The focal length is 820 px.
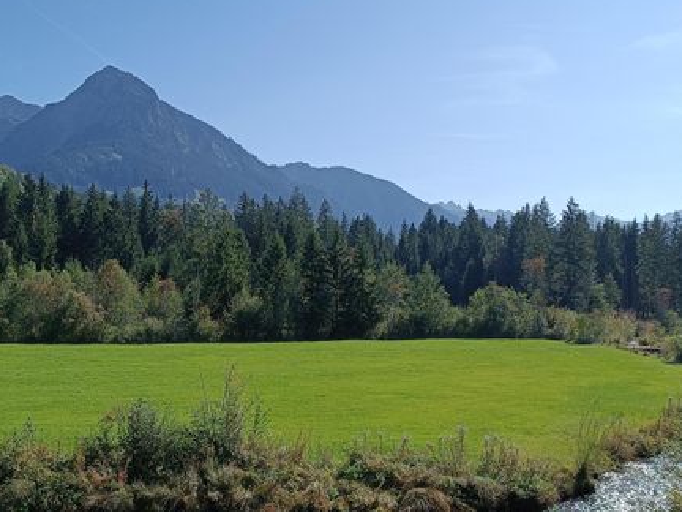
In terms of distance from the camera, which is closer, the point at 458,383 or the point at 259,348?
the point at 458,383

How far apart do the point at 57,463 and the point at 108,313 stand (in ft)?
169

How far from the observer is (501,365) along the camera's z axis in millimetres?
67056

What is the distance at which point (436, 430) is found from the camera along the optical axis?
3886cm

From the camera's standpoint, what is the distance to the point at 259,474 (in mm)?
28649

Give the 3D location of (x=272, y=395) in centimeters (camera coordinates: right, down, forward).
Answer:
(-394, 793, 4605)

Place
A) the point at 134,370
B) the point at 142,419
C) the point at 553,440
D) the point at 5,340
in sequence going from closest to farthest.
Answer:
the point at 142,419, the point at 553,440, the point at 134,370, the point at 5,340

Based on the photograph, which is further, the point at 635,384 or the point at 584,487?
the point at 635,384

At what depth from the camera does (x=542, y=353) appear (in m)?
78.9

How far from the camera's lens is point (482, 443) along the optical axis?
118 ft

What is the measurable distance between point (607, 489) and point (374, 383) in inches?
877

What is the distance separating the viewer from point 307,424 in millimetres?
38395

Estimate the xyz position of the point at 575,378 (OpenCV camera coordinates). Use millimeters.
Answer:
(17173, 9078, 61996)

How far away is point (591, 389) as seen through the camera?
56.7m

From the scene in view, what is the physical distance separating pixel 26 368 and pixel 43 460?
2594 centimetres

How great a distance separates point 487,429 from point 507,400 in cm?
945

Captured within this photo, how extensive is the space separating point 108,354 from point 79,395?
2052cm

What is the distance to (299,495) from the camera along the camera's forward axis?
27.8m

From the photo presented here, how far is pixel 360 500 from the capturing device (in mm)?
27671

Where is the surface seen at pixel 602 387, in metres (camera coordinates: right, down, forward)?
(17.85, 9.11, 57.94)

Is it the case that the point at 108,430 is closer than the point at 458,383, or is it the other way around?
the point at 108,430

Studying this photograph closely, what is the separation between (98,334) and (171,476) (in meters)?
50.3

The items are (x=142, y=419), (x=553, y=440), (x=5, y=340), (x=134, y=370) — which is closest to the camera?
(x=142, y=419)
